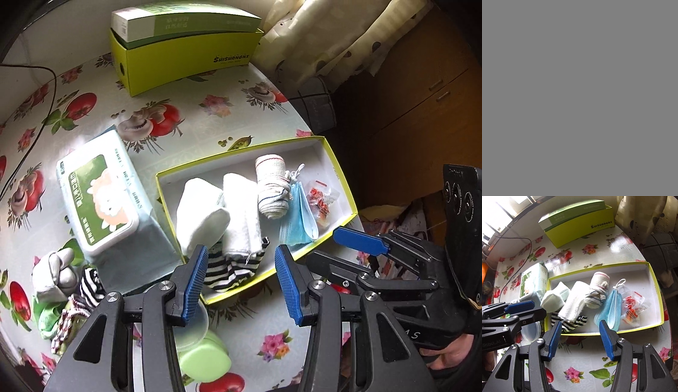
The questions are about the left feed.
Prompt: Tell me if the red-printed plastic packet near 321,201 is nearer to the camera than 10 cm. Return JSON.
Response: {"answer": false}

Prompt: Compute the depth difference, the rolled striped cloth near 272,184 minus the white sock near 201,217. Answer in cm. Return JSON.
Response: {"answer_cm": 6}

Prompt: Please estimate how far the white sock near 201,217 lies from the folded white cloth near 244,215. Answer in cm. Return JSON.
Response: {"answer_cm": 6}

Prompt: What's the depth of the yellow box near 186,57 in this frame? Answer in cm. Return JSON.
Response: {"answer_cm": 23}

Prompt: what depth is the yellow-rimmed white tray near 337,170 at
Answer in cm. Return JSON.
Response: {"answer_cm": 29}

